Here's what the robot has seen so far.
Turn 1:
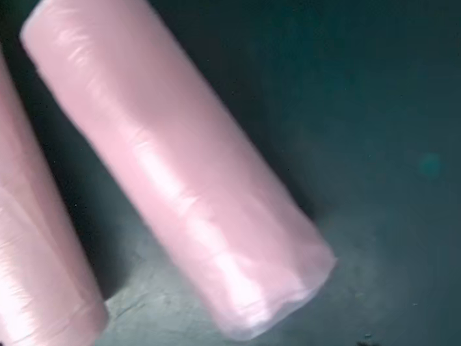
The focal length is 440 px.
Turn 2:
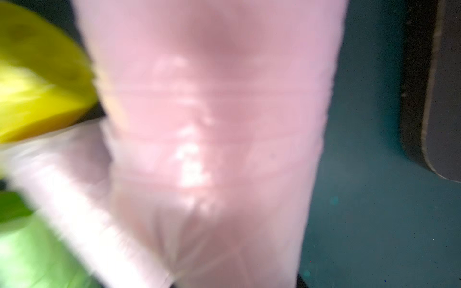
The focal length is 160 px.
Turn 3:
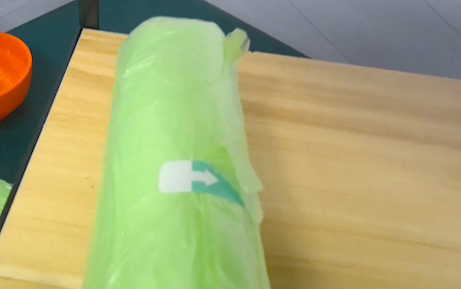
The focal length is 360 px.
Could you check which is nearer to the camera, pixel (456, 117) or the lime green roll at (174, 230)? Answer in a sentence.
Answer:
It's the lime green roll at (174, 230).
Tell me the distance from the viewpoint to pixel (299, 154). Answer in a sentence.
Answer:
It's about 19.3 cm away.
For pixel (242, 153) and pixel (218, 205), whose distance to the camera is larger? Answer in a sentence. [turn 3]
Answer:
Pixel (242, 153) is farther.
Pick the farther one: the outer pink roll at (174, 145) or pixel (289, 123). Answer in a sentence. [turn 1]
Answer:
Pixel (289, 123) sits farther back.
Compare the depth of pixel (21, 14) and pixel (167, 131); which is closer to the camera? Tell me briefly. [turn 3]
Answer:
Pixel (167, 131), it seems.
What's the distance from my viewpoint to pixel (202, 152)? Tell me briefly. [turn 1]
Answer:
Close to 15.4 cm.
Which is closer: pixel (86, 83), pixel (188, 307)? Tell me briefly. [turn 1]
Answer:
Looks like pixel (86, 83).
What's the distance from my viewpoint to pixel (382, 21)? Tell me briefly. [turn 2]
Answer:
Depth: 10.8 cm.
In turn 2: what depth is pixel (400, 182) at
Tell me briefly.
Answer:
Somewhere near 15.4 cm.
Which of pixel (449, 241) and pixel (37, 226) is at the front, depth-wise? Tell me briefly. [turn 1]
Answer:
Closer: pixel (37, 226)
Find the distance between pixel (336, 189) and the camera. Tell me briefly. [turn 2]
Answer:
Around 15.4 cm.
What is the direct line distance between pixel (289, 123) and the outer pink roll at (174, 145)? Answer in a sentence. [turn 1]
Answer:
I get 6.5 cm.
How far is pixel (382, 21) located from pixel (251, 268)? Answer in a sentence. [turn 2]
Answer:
It comes to 16.0 cm.
